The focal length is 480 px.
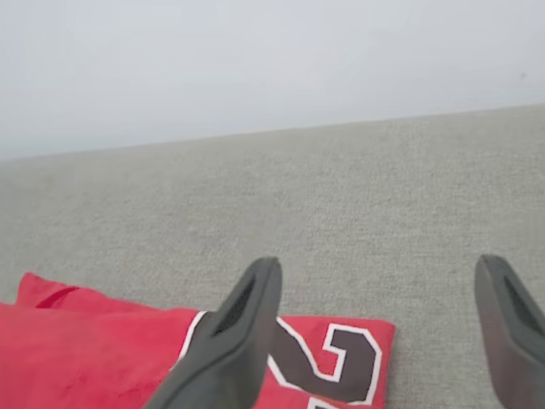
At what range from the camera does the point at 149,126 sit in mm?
670

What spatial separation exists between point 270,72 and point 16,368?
16.72 inches

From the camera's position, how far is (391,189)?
315 millimetres

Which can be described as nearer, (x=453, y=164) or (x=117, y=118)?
(x=453, y=164)

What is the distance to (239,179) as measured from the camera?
37.9cm

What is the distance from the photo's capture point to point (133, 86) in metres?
0.635

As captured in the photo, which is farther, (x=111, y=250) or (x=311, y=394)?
(x=111, y=250)

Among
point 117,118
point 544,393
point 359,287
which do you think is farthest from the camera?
point 117,118

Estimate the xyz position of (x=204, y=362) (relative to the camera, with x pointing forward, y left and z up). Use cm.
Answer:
(8.1, 1.1, -2.6)

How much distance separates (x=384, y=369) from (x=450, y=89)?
40.5 centimetres

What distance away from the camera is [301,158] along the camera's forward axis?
1.238 feet

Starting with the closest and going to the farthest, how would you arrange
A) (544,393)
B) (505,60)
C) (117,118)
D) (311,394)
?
(544,393), (311,394), (505,60), (117,118)

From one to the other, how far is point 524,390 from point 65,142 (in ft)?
2.423

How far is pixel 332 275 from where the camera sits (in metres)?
0.270

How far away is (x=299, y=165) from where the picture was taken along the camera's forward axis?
0.371 metres

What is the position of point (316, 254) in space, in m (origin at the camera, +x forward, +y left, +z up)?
(0.288, -0.027, -0.030)

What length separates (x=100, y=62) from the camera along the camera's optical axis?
625 mm

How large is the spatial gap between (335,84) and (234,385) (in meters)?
0.510

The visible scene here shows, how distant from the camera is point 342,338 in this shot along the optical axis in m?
0.212

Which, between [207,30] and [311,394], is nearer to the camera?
[311,394]

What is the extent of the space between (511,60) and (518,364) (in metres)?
0.492

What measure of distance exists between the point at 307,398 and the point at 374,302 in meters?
0.084

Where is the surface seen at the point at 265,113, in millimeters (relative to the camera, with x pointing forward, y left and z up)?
(610, 7, 114)
